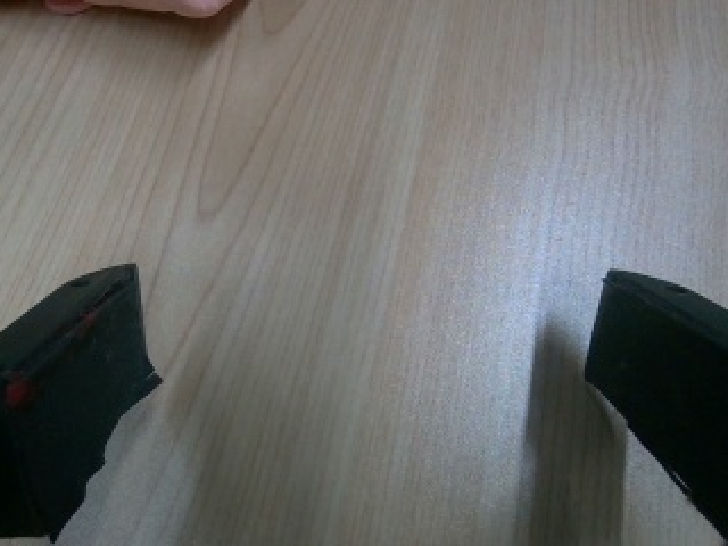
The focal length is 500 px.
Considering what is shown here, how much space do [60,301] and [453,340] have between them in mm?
75

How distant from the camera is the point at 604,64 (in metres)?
0.13

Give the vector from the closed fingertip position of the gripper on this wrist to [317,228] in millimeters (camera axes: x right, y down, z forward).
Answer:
(-11, -18, 2)

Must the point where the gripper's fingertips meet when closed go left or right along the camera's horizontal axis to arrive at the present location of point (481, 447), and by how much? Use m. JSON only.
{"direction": "right", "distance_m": 0.023}

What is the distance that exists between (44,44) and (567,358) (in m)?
0.16

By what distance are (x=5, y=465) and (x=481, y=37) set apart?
140mm

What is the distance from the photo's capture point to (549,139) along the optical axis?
0.12 m

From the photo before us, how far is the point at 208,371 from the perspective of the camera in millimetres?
104

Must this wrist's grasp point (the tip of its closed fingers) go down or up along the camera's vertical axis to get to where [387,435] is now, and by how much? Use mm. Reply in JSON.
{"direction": "down", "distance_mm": 25}

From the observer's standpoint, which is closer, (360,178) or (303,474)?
(303,474)

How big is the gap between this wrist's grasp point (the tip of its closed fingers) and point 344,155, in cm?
3.8

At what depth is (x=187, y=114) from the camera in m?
0.13

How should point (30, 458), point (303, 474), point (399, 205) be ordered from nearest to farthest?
point (30, 458) < point (303, 474) < point (399, 205)

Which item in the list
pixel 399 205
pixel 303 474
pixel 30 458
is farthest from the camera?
pixel 399 205

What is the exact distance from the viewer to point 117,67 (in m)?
0.13

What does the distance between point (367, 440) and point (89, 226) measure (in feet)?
0.27

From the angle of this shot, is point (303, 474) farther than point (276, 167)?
No

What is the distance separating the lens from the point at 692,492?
0.239 feet

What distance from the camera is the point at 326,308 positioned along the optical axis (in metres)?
0.11

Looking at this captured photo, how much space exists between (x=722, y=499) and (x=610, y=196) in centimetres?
7.0

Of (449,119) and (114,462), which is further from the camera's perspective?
(449,119)

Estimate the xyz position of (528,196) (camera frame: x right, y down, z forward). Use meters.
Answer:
(0.038, -0.018, 0.119)

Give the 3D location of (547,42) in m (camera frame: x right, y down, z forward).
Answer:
(0.048, -0.061, 0.135)

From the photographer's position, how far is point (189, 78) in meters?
0.13

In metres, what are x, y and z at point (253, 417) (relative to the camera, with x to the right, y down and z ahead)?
(-0.023, 0.030, 0.100)

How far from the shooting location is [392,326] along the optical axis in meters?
0.11

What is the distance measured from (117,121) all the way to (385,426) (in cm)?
10.4
